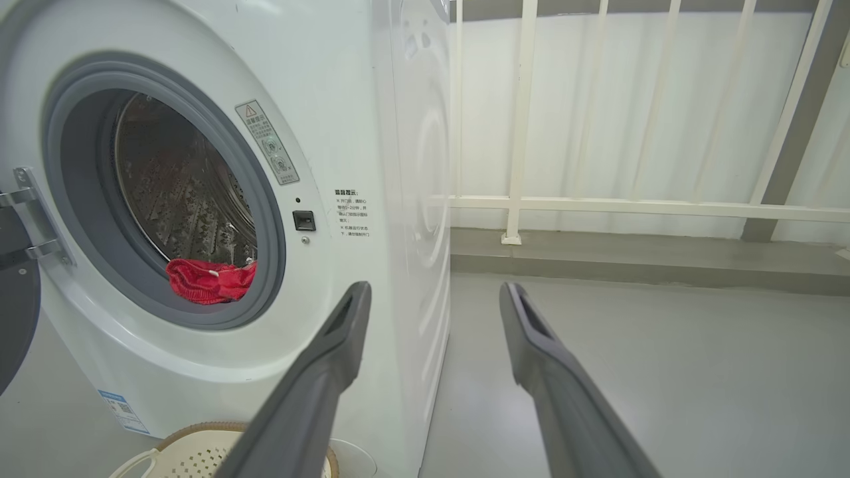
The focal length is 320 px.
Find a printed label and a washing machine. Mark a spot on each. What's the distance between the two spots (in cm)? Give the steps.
Printed label: at (249, 110), depth ≈ 29.5 cm
Washing machine: at (226, 133), depth ≈ 30.7 cm
Offset in the image plane ≈ 3.4 cm
Depth offset = 30.7 - 29.5 = 1.2 cm
Total distance = sqrt(offset in the image plane^2 + depth offset^2) = sqrt(3.4^2 + 1.2^2) = 3.6 cm
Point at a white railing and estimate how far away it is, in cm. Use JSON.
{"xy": [514, 201], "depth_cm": 105.1}
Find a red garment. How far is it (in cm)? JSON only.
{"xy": [208, 283], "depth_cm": 48.0}
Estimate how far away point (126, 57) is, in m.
0.30
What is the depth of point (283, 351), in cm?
41.5
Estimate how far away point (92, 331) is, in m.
0.46
